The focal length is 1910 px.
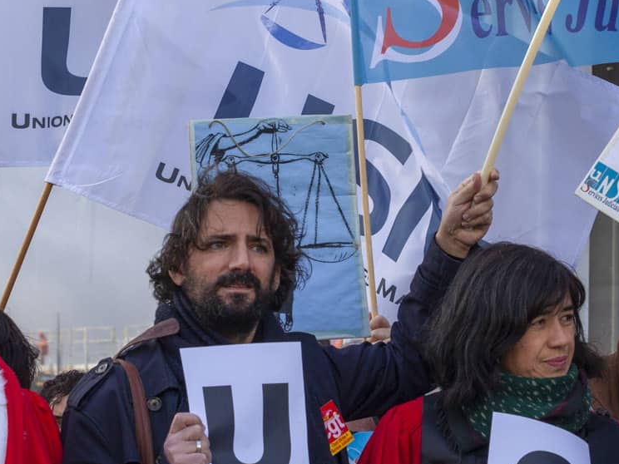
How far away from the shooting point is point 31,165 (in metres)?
6.55

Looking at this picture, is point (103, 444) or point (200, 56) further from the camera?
point (200, 56)

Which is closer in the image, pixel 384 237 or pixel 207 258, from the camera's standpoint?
pixel 207 258

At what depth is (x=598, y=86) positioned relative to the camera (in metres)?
6.06

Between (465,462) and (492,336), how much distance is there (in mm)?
287

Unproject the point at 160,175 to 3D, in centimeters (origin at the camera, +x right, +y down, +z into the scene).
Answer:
(-45, -18, 593)

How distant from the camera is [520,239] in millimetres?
5960

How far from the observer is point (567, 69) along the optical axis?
6.04 metres

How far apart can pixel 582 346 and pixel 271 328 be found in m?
0.74

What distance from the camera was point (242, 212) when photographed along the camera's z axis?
177 inches

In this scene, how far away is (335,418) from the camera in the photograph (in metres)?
4.45

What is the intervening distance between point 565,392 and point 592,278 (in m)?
4.16

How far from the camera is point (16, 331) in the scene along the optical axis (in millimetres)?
5132

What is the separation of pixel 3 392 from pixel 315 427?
0.69 meters

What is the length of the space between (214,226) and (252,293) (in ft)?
0.64

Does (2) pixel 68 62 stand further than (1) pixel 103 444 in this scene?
Yes

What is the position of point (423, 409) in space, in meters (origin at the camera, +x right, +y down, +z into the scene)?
(0.26, 0.40, 4.35)

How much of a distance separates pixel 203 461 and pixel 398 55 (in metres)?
1.98

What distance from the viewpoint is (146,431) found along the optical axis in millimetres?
4210

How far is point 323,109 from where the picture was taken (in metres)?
6.25

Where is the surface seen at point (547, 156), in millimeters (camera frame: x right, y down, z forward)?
(747, -236, 5985)
